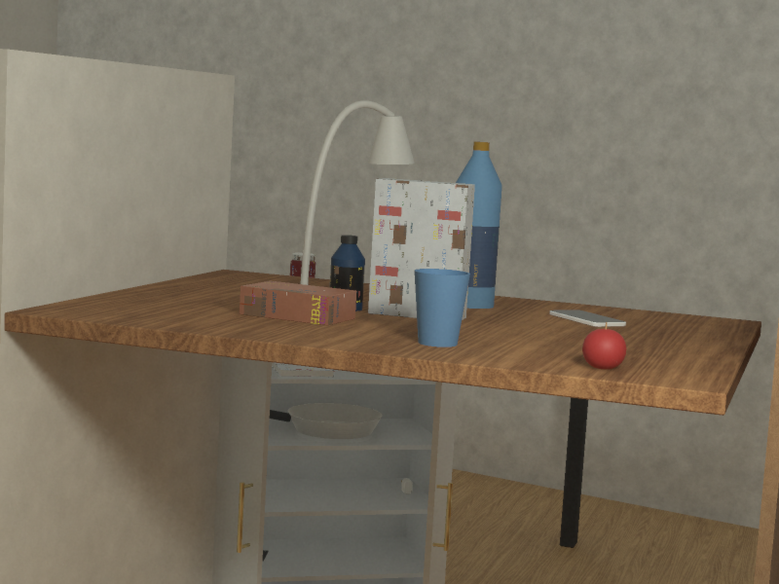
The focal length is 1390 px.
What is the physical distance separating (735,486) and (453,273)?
2.800 meters

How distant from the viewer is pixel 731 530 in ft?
15.165

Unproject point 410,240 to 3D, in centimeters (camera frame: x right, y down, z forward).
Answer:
(3.7, -8.9, 243.0)

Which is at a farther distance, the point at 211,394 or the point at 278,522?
the point at 278,522

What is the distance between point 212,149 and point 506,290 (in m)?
2.316

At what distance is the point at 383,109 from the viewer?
2658mm

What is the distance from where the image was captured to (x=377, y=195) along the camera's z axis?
8.000 ft

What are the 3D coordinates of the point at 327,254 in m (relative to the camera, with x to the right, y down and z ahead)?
(-0.242, -0.147, 5.439)

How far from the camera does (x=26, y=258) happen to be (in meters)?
2.278

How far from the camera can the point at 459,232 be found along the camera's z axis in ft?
7.891

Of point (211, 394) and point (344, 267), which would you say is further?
point (211, 394)

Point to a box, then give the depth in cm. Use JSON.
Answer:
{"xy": [298, 303], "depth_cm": 231.4}

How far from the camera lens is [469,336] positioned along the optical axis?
2.271 metres

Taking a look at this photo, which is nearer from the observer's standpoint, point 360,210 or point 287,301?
point 287,301

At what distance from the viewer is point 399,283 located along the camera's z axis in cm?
244.4

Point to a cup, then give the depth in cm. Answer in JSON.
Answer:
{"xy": [440, 305], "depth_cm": 212.9}

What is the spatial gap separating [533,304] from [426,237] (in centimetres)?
39.8

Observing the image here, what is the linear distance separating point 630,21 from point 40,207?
292.8 cm

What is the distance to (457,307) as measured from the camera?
7.021 ft
